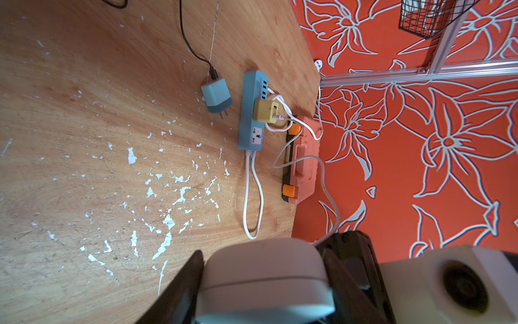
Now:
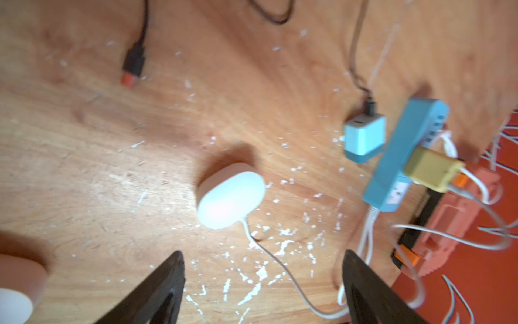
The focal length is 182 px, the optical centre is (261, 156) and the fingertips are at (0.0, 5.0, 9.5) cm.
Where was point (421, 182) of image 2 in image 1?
[264, 122]
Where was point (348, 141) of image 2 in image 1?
[206, 98]
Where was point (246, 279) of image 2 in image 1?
[153, 229]
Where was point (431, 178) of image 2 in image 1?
[265, 115]
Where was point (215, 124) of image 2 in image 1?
[78, 80]
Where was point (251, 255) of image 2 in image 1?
[151, 204]
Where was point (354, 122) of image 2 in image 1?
[206, 84]
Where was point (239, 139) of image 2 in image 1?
[108, 94]
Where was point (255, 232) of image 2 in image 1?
[149, 181]
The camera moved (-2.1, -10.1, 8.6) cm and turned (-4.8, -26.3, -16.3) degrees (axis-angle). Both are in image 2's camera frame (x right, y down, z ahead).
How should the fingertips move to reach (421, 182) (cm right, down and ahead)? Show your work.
Same point in image 1: (264, 122)
Lens distortion: small
Without the rotation = (264, 122) rotated by (4.8, 26.3, 16.3) degrees = (369, 116)
Shift in y = 116 − 182 = -66 px
Pixels from centre = 116 − 156 = -40 px
Depth = (focal length × move down − pixels from centre × move ahead) / shift = (182 × (-10.1) − (-40) × 8.6) / (-66) = (-1838.2 − (-344)) / (-66) = -1494.2 / (-66) = 22.6 cm
Right of the camera ≈ 19.9 cm
Down from the camera ≈ 3.0 cm
Offset = (right, down, depth) − fingertips = (19.9, 3.0, 22.6) − (0.0, 5.0, 9.5) = (19.9, -2.0, 13.1) cm
Would the fingertips close on that exact spot? no
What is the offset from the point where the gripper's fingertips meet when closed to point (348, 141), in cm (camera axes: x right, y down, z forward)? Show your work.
Same point in image 1: (206, 98)
Lens distortion: small, but non-square pixels can throw off triangulation
Estimated depth ≈ 21.4 cm
Right of the camera = (x − centre x) × depth / focal length = (348 − 261) × 21.4 / 182 = 10.2 cm
Down from the camera = (y − centre y) × depth / focal length = (141 − 156) × 21.4 / 182 = -1.8 cm
Offset = (right, down, depth) − fingertips = (10.2, -1.8, 21.4) − (0.0, 5.0, 9.5) = (10.2, -6.8, 11.9) cm
Would the fingertips close on that exact spot? no
